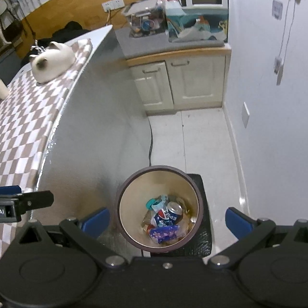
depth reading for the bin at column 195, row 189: 47.5 centimetres
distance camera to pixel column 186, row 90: 110.8 centimetres
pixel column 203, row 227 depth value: 66.3 centimetres
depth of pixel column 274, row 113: 46.4 centimetres
